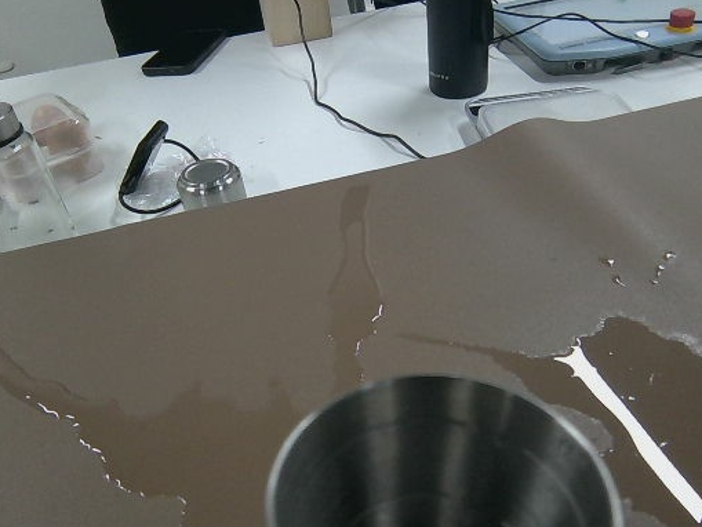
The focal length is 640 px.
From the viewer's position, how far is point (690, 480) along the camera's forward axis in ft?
0.767

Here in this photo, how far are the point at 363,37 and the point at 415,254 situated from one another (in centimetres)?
69.0

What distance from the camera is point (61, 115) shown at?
67.3 cm

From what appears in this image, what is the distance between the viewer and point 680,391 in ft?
0.874

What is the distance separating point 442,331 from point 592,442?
8.7cm

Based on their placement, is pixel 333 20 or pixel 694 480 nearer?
pixel 694 480

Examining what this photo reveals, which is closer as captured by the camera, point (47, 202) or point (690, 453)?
point (690, 453)

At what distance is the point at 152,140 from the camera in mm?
628

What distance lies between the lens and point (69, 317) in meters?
0.350

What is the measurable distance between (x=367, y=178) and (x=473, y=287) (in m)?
0.132

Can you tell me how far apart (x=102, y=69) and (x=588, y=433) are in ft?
3.043

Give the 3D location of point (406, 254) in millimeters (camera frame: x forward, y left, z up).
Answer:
(362, -31, 5)

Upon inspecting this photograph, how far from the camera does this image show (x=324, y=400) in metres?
0.285

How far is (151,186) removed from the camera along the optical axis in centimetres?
65.6

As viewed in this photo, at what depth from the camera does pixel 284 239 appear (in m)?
0.387

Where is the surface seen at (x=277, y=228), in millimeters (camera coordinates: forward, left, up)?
(397, 45, 22)

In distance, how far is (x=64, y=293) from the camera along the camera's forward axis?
0.368 m

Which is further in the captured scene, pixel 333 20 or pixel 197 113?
pixel 333 20

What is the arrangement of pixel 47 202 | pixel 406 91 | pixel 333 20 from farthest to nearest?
pixel 333 20 → pixel 406 91 → pixel 47 202

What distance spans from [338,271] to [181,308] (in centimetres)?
8.7

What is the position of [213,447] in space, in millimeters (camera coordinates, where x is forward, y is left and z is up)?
(272, 58, -78)

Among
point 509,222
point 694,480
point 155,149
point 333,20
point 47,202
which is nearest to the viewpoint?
point 694,480

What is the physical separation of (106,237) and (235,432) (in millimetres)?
188
